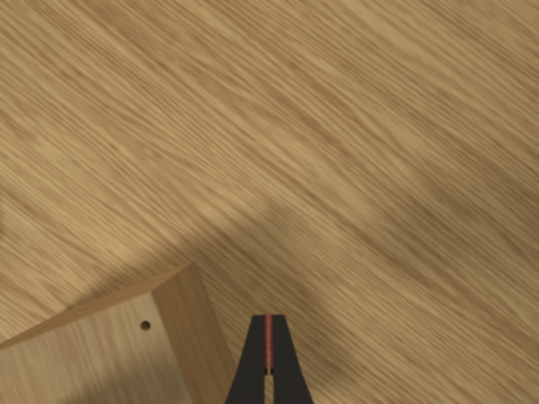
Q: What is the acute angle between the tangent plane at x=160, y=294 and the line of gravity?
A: 0°
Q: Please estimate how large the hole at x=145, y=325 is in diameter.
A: 0.4 cm
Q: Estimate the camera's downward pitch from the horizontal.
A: 89°
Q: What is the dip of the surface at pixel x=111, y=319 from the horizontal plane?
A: 0°
